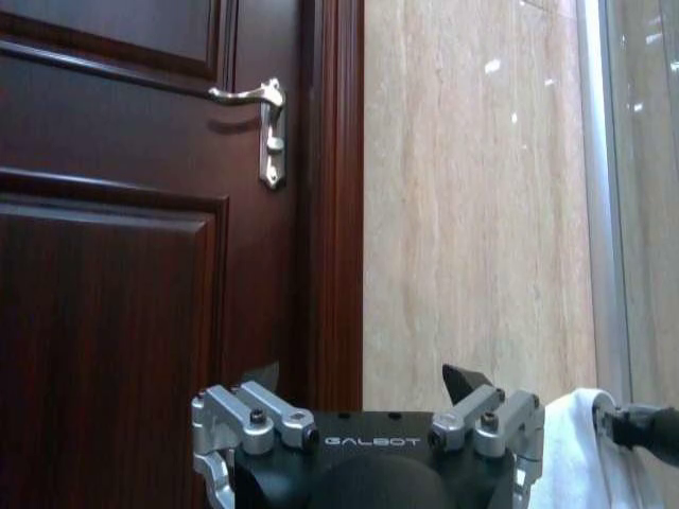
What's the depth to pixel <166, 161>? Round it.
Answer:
About 20 inches.
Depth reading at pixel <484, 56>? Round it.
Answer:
25 inches, roughly.
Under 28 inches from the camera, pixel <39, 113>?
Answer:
Yep.
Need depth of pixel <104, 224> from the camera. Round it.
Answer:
It's roughly 19 inches from the lens.
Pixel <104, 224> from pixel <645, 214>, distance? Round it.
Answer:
Close to 37 inches.
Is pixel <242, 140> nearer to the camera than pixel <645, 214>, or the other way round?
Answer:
pixel <242, 140>
